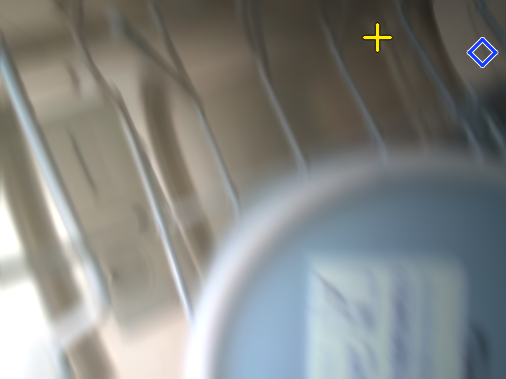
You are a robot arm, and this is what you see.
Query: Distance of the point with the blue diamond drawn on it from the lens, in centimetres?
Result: 40.5 centimetres
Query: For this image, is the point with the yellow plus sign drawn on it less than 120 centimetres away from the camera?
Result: Yes
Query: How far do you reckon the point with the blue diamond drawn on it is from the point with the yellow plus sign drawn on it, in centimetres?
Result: 12.7 centimetres
